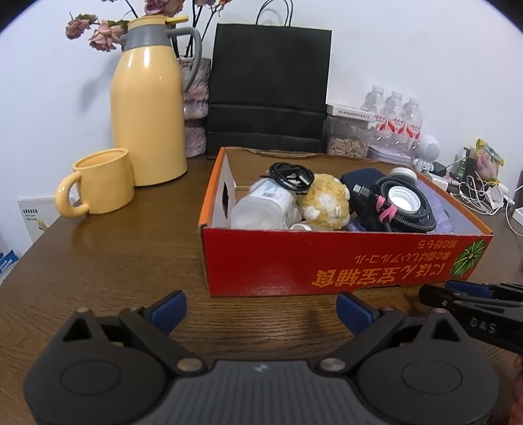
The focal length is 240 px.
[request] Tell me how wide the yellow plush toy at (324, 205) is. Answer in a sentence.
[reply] It measures about 4.9 cm.
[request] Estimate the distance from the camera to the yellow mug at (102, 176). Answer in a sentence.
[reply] It's roughly 27.8 cm from the lens.
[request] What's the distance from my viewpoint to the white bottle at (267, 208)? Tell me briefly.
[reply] Roughly 20.8 cm from the viewpoint.
